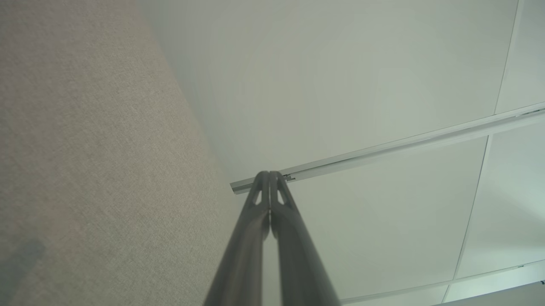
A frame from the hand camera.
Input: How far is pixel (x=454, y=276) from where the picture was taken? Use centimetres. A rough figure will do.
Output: Maybe 120 centimetres.
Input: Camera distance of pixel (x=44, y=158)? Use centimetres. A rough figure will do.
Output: I'd say 14 centimetres.
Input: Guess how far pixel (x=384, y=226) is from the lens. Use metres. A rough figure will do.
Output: Estimated at 1.02 metres.
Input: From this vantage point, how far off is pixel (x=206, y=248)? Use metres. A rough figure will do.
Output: Depth: 0.31 metres.
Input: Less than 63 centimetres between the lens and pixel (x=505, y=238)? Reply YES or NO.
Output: NO
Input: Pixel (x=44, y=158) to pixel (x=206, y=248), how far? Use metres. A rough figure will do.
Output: Straight line: 0.22 metres.
